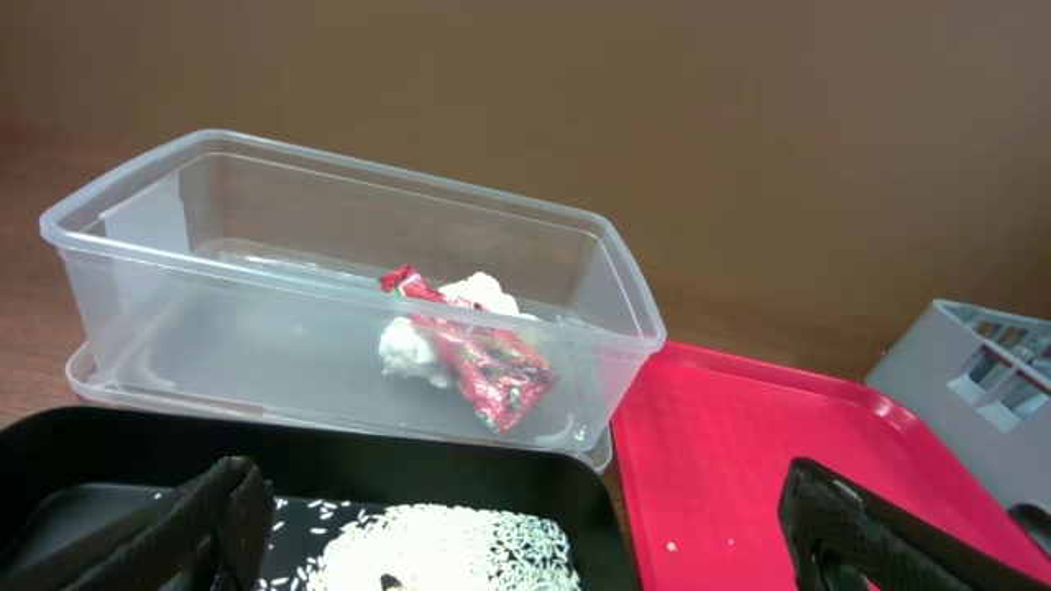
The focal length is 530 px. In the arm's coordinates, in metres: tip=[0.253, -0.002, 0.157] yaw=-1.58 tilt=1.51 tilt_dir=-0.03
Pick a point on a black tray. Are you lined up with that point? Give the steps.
Black tray: pixel (89, 458)
Spot straight below the gripper: below the image
Error right in the image ≈ -0.163 m
Error up in the image ≈ 0.106 m
Image right, in the arm's axes = (cos(yaw), sin(yaw)) = (cos(-1.58), sin(-1.58)) = (-0.009, -1.000)
Image up, in the arm's axes = (-sin(yaw), cos(yaw)) = (1.000, -0.009)
Move = error right * image right + error up * image up = -0.163 * (-0.009, -1.000) + 0.106 * (1.000, -0.009) = (0.107, 0.162) m
Goal = tip + move = (0.253, -0.002) + (0.107, 0.162) = (0.360, 0.160) m
Length of the move = sqrt(0.107^2 + 0.162^2) = 0.194 m
Lined up (within 0.02 m)? 0.194 >= 0.02, so no
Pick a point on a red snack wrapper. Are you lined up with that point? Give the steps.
Red snack wrapper: pixel (504, 375)
Spot straight below the gripper: below the image
Error right in the image ≈ 0.016 m
Error up in the image ≈ 0.168 m
Image right, in the arm's axes = (cos(yaw), sin(yaw)) = (cos(-1.58), sin(-1.58)) = (-0.009, -1.000)
Image up, in the arm's axes = (-sin(yaw), cos(yaw)) = (1.000, -0.009)
Move = error right * image right + error up * image up = 0.016 * (-0.009, -1.000) + 0.168 * (1.000, -0.009) = (0.168, -0.018) m
Goal = tip + move = (0.253, -0.002) + (0.168, -0.018) = (0.421, -0.020) m
Length of the move = sqrt(0.168^2 + (-0.018)^2) = 0.169 m
Lined up (within 0.02 m)? 0.169 >= 0.02, so no
